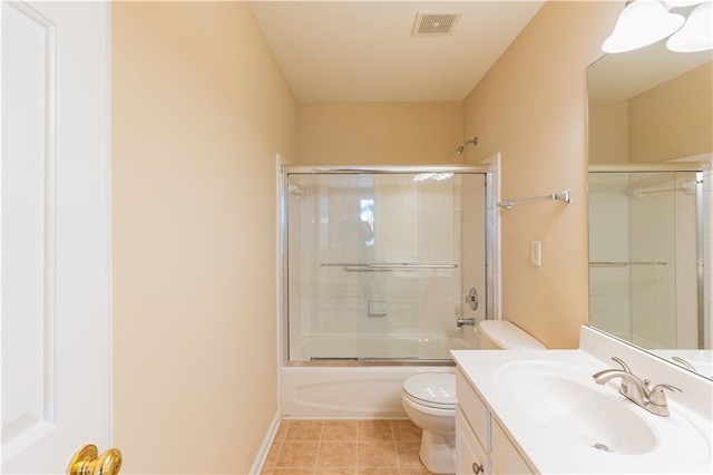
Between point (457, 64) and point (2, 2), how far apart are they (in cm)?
233

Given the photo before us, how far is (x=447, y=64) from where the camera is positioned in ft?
7.39

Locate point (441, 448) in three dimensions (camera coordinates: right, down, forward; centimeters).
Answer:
(46, 114, 176)

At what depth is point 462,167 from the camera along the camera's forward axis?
7.64 ft

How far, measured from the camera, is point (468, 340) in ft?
8.18

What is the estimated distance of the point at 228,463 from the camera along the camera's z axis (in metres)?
1.39

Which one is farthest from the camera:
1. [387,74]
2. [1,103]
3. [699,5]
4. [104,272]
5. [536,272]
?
[387,74]

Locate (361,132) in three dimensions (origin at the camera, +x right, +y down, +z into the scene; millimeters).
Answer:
(46, -965, 2996)

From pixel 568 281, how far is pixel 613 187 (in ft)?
1.44

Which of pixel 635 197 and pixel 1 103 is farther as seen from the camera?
pixel 635 197

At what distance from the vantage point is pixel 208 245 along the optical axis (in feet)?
3.94

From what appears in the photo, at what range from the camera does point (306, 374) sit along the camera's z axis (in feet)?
7.41

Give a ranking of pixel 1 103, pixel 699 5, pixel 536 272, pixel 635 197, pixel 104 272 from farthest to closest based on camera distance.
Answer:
pixel 536 272 > pixel 635 197 > pixel 699 5 > pixel 104 272 > pixel 1 103

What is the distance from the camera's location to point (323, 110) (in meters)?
2.99

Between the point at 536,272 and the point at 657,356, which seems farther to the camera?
the point at 536,272

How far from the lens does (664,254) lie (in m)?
1.06

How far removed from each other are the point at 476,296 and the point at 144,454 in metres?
2.12

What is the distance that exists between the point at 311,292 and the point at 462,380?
1621 mm

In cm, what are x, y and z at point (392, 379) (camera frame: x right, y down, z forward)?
(25, 98, 225)

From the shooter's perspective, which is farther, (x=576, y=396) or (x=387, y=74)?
(x=387, y=74)

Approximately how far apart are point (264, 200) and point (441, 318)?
1665mm

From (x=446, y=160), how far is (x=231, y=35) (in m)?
2.13

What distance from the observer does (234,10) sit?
1432 millimetres
